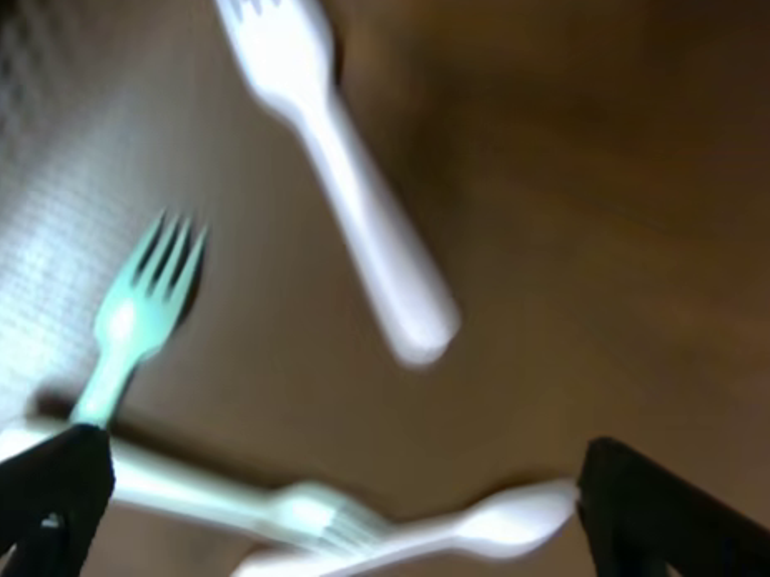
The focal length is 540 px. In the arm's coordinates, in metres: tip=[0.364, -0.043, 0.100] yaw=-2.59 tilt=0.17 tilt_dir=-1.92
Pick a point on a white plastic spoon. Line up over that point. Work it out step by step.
White plastic spoon: pixel (506, 526)
Where the gripper would land: (303, 273)
Gap right in the picture ≈ 0.090 m
Gap up in the picture ≈ -0.126 m
Picture right, in the arm's axes = (cos(yaw), sin(yaw)) = (cos(-2.59), sin(-2.59)) = (-0.852, -0.524)
Picture up, in the arm's axes = (-sin(yaw), cos(yaw)) = (0.524, -0.852)
Move = gap right × picture right + gap up × picture up = 0.090 × (-0.852, -0.524) + (-0.126) × (0.524, -0.852) = (-0.143, 0.060) m
Target = tip + move = (0.364, -0.043) + (-0.143, 0.060) = (0.221, 0.017) m
Distance to move = √((-0.143)² + 0.060²) = 0.155 m
Lined up before the move (within 0.02 m)? 0.155 ≥ 0.02, so no
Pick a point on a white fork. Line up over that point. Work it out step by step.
White fork: pixel (276, 29)
Where the gripper would land: (303, 273)
Gap right in the picture ≈ -0.007 m
Gap up in the picture ≈ 0.083 m
Picture right, in the arm's axes = (cos(yaw), sin(yaw)) = (cos(-2.59), sin(-2.59)) = (-0.852, -0.524)
Picture up, in the arm's axes = (-sin(yaw), cos(yaw)) = (0.524, -0.852)
Move = gap right × picture right + gap up × picture up = -0.007 × (-0.852, -0.524) + 0.083 × (0.524, -0.852) = (0.049, -0.067) m
Target = tip + move = (0.364, -0.043) + (0.049, -0.067) = (0.413, -0.110) m
Distance to move = √(0.049² + (-0.067)²) = 0.083 m
Lined up before the move (within 0.02 m)? 0.083 ≥ 0.02, so no
